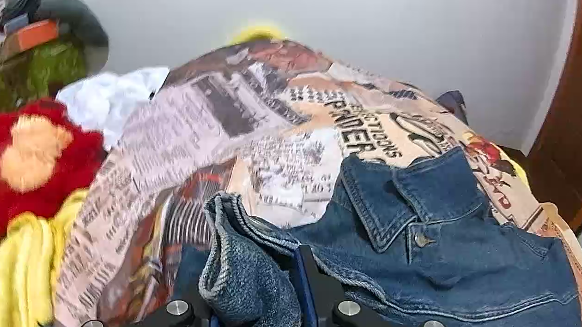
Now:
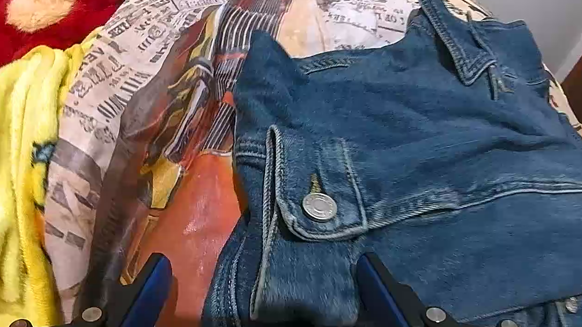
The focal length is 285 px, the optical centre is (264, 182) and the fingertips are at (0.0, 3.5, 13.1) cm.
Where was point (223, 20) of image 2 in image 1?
[169, 213]
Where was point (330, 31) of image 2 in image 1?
[260, 214]
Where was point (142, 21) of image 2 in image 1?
[109, 206]
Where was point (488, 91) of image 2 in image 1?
[404, 251]
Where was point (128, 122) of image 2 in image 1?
[102, 309]
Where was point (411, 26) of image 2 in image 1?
[331, 200]
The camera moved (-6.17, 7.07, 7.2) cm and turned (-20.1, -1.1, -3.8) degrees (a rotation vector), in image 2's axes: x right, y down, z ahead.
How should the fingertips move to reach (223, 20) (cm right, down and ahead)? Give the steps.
Match in image 1: (169, 213)
Lens distortion: too large to triangulate
Depth by eye ≈ 22.7 cm
Right of the camera ≈ -3.7 cm
Down from the camera ≈ -14.8 cm
Offset = (right, down, depth) - fingertips = (-3.7, -14.8, 22.7) - (0.0, 3.5, 13.1) = (-3.7, -18.3, 9.6) cm
Between the fingers? no
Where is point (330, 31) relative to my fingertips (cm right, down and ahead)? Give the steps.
Match in image 1: (260, 214)
Lens distortion: too large to triangulate
Depth by eye ≈ 24.3 cm
Right of the camera ≈ 6.4 cm
Down from the camera ≈ -14.7 cm
Offset = (right, down, depth) - fingertips = (6.4, -14.7, 24.3) - (0.0, 3.5, 13.1) = (6.4, -18.2, 11.2) cm
Between the fingers? no
